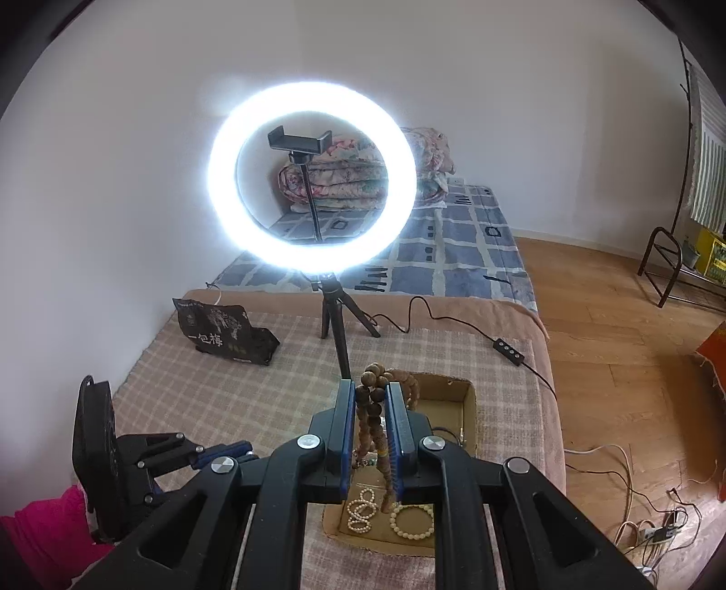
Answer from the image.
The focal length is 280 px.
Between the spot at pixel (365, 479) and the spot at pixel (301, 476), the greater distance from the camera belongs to the spot at pixel (365, 479).
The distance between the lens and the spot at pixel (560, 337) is eighty-nine centimetres.
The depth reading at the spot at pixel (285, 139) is twenty-six centimetres.
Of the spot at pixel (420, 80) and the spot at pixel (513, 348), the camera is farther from the spot at pixel (420, 80).
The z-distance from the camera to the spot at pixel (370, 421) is twelve centimetres.
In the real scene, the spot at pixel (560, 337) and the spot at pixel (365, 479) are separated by ninety-four centimetres, point to point.
